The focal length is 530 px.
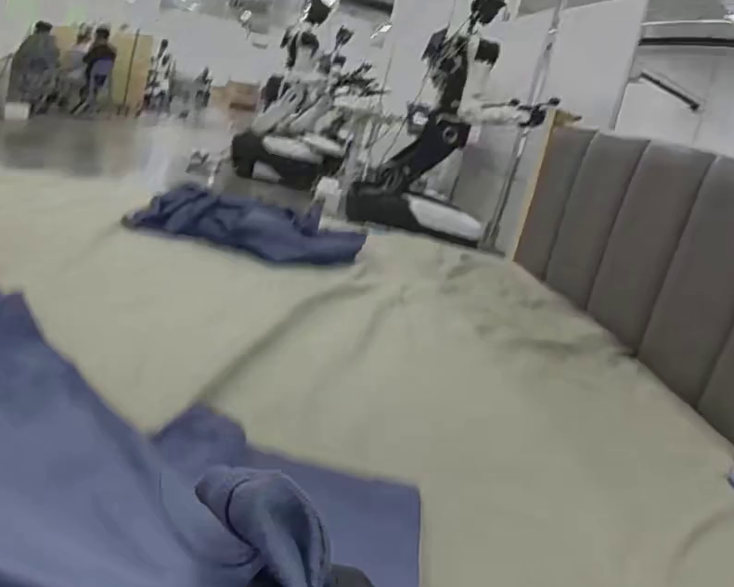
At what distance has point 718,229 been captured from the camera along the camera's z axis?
66.5cm

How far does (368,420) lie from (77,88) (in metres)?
7.352

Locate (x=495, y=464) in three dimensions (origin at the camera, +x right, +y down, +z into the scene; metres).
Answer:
(0.105, 0.135, 0.403)

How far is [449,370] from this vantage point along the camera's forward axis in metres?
0.548

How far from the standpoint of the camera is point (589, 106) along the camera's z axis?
2.724 m

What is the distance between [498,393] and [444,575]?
0.275 meters

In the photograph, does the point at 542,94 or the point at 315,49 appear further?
the point at 315,49

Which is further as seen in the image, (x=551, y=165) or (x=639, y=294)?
(x=551, y=165)

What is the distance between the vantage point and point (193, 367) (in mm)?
407

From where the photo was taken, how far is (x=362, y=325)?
596 millimetres

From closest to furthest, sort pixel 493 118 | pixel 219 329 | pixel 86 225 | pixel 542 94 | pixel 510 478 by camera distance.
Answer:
pixel 510 478 → pixel 219 329 → pixel 86 225 → pixel 493 118 → pixel 542 94

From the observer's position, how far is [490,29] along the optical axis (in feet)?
11.973

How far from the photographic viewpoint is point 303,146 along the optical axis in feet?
13.789

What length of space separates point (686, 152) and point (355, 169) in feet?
11.671

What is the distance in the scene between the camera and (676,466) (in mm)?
481

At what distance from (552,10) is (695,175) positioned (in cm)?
316.4

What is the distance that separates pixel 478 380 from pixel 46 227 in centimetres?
59.2

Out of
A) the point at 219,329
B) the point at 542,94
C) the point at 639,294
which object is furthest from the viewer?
the point at 542,94

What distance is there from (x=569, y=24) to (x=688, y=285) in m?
3.011

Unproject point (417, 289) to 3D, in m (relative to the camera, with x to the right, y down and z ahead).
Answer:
(0.075, -0.006, 0.783)

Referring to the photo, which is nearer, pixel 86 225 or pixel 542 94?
pixel 86 225

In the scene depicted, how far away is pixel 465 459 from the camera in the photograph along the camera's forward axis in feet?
1.298

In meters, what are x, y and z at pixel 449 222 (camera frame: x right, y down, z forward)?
(0.425, -0.369, 2.690)
